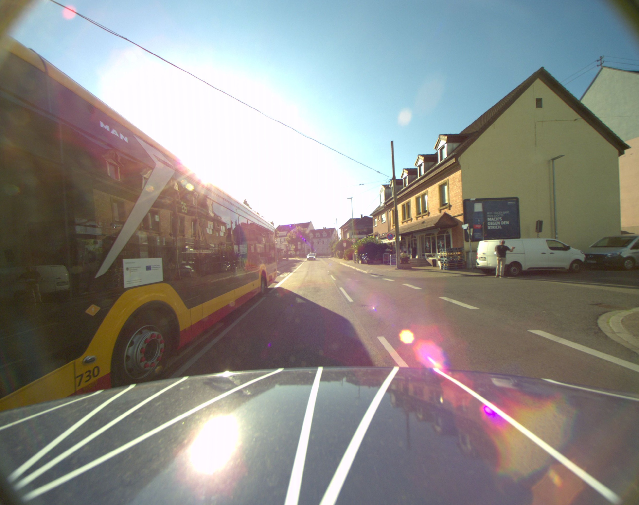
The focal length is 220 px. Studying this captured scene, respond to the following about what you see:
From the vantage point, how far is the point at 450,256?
1480 cm

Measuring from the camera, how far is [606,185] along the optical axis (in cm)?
1551

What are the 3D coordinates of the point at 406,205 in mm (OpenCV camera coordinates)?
(9133, -5287, 23805)

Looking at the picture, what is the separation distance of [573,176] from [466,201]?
25.7 ft

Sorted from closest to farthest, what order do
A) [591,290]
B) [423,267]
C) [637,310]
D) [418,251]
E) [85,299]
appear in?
1. [85,299]
2. [637,310]
3. [591,290]
4. [423,267]
5. [418,251]

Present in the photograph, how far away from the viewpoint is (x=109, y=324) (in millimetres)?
2215

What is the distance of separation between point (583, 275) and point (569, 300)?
22.5 feet

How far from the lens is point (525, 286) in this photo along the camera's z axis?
8910mm

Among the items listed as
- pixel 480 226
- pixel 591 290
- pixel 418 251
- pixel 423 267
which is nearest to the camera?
pixel 591 290

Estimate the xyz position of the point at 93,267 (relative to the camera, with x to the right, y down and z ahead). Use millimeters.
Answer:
(-2509, 138, 2475)

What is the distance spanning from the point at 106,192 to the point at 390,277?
14378 mm

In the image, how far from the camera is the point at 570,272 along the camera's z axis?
11.5 meters

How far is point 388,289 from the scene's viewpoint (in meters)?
9.43

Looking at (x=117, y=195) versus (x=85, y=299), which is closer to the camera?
(x=85, y=299)

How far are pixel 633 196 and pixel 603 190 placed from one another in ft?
28.0

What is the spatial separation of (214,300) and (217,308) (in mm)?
244

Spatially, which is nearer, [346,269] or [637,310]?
[637,310]

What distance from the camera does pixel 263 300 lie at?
8330 mm

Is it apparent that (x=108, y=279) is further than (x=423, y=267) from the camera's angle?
No

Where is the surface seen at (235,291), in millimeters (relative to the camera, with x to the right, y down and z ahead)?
(-2151, 919, 5682)

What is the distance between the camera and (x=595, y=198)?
1548cm

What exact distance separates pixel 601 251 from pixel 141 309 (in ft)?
65.0

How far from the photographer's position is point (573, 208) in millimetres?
15375
